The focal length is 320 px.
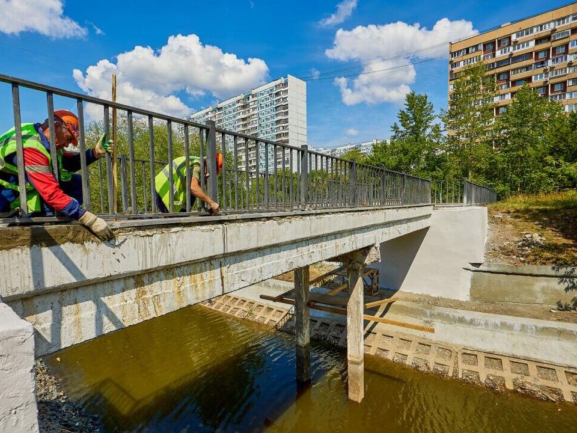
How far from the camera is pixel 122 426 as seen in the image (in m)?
7.47

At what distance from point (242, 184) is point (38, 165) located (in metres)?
3.08

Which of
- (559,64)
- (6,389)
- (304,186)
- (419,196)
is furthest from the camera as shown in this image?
(559,64)

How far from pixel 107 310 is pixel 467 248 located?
43.9 feet

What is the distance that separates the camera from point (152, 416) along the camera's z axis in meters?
7.97

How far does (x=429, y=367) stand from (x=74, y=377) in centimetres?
1120

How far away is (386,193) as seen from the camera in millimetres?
9293

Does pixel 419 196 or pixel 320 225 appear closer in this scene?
pixel 320 225

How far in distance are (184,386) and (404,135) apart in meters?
25.2

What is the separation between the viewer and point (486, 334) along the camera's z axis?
10.5 metres

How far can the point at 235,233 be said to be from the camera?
3.62 metres

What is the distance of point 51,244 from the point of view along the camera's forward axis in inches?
80.7

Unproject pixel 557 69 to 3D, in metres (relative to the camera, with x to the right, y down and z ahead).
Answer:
(31.82, -17.65, 42.34)

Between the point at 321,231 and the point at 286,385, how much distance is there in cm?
657

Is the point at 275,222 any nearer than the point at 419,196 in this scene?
Yes

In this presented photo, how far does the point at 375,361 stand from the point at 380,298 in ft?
9.95

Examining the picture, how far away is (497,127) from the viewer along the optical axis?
25862mm

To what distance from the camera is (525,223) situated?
54.0 feet

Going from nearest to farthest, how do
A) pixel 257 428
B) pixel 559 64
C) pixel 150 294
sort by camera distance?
pixel 150 294 → pixel 257 428 → pixel 559 64

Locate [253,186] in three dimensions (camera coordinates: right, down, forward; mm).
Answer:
(-692, -561, 5956)

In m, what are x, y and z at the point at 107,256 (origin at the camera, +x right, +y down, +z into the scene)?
(-1.44, 0.32, 2.37)

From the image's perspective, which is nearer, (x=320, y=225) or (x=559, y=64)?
(x=320, y=225)

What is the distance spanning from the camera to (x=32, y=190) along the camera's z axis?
243 centimetres
